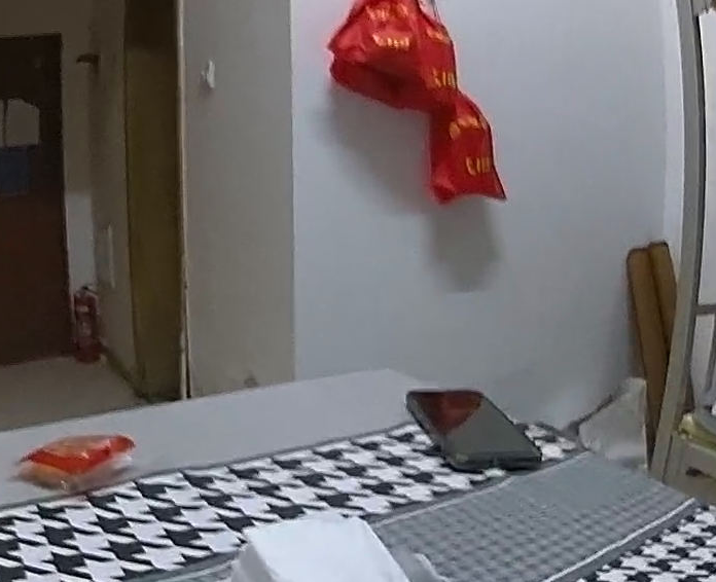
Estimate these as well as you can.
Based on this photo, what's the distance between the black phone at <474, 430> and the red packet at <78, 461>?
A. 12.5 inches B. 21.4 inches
A
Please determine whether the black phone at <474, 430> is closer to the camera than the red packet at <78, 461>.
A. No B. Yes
A
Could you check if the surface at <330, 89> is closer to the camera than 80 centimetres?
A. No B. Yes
A
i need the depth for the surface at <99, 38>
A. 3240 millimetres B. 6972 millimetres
A
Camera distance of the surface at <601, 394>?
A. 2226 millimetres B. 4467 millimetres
A
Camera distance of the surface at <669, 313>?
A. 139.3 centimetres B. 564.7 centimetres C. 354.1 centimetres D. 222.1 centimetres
D
